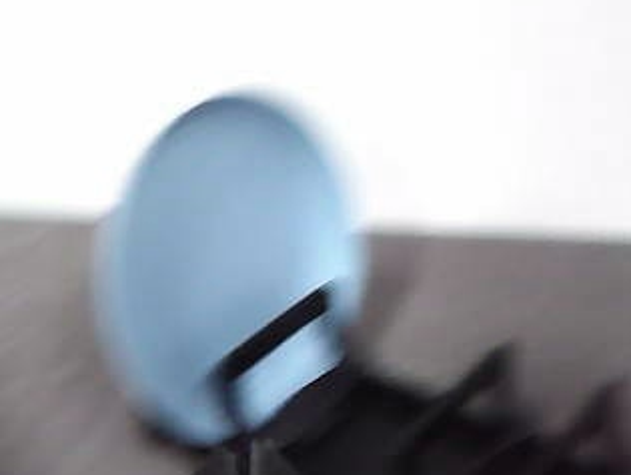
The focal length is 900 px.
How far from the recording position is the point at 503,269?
68.9 cm

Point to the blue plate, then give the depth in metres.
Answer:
(229,263), 0.533 metres

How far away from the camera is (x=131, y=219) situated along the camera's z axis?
18.02 inches

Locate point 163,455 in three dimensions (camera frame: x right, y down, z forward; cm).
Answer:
(-9.1, 13.1, 53.6)

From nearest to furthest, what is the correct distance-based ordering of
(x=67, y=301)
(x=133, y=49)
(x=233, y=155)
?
(x=233, y=155)
(x=67, y=301)
(x=133, y=49)

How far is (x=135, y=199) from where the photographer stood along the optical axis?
0.461m

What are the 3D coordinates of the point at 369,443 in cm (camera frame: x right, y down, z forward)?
(3.1, 11.9, 52.3)

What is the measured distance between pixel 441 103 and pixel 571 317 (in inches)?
7.63

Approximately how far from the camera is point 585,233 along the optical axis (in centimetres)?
72.9

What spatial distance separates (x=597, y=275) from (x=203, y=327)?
1.026ft

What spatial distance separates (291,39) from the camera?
0.718 metres

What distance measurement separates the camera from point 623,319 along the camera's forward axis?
2.056 ft

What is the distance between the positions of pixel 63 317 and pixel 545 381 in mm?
350

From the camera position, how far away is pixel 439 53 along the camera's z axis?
695mm

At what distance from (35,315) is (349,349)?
0.849ft

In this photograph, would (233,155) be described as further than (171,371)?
Yes

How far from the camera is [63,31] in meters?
0.768

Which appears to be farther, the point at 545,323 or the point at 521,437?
the point at 545,323
